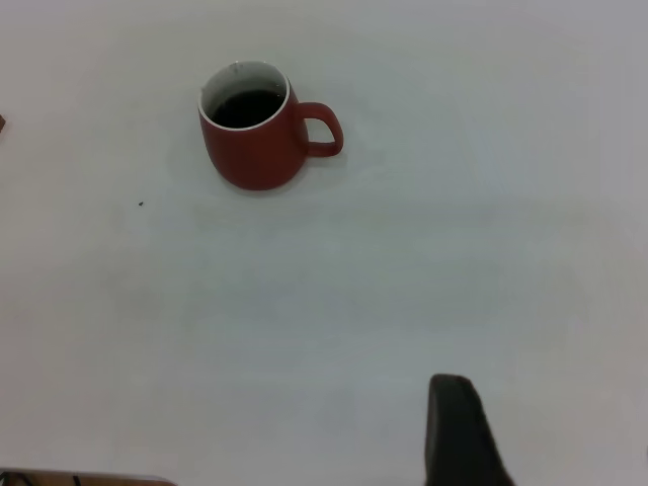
> Not the pixel distance, the real one: how far is the spot at pixel <152, 401> from the spot at pixel <465, 170>? I need it in mm.
approximately 330 millimetres
> Not the pixel distance, the real one: how far is the spot at pixel <224, 430> from the spot at pixel <284, 223>? I need it in mm.
approximately 184 millimetres
> Not the pixel distance, the real one: how far is the spot at pixel <325, 354> from the spot at pixel <169, 198>? I need it in mm.
approximately 210 millimetres
> Which is nearer in depth, the spot at pixel <169, 198> or the spot at pixel <152, 401>?
the spot at pixel <152, 401>
> How far off is the spot at pixel <279, 424> from whoever took this picture? I need it in mm.
approximately 464 millimetres
> Give me the range from the camera to the spot at pixel <224, 430>. I need it in mm.
approximately 465 millimetres
> What's the z-distance of the spot at pixel <465, 170> from the camera? I need it in mm.
approximately 555 millimetres
